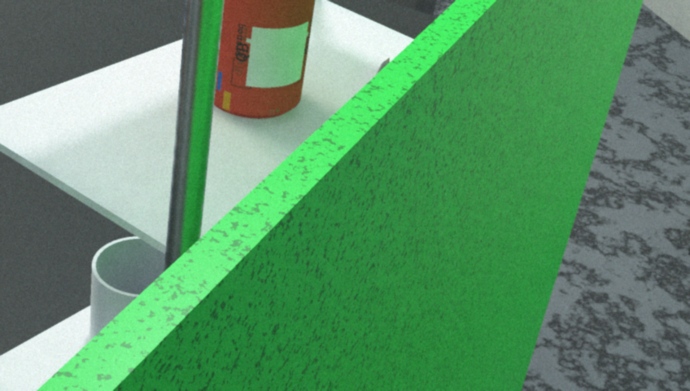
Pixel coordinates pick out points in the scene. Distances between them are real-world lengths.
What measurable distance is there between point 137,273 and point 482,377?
1.691 feet

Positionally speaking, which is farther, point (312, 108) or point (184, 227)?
point (312, 108)

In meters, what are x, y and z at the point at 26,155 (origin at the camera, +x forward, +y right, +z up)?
(0.783, -0.220, 0.027)

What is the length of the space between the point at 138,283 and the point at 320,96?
25.1cm

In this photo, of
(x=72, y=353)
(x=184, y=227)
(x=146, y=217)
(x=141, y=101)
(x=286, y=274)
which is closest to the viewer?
(x=286, y=274)

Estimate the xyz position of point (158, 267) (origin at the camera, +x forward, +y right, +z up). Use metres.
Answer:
(1.012, -0.166, -0.064)

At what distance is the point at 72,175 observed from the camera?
2.531 feet

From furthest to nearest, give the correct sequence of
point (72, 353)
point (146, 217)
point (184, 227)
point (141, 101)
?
point (72, 353) → point (141, 101) → point (146, 217) → point (184, 227)

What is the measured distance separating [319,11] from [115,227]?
0.998ft

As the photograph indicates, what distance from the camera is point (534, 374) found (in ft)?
7.928

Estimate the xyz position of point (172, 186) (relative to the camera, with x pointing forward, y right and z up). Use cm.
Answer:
(68.1, -10.4, 0.5)

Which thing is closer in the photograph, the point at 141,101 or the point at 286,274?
the point at 286,274

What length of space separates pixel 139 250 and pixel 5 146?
0.770 ft

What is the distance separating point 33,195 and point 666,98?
2.864 m

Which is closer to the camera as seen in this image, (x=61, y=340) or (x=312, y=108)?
(x=312, y=108)

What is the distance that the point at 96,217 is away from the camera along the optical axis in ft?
3.799

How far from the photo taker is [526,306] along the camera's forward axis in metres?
1.564

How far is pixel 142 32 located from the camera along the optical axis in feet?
5.017

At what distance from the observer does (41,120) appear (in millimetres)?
825

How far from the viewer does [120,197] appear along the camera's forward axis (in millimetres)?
758

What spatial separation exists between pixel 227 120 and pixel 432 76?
280 millimetres

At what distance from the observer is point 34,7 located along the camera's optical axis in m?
1.544

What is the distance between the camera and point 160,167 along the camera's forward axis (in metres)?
0.797
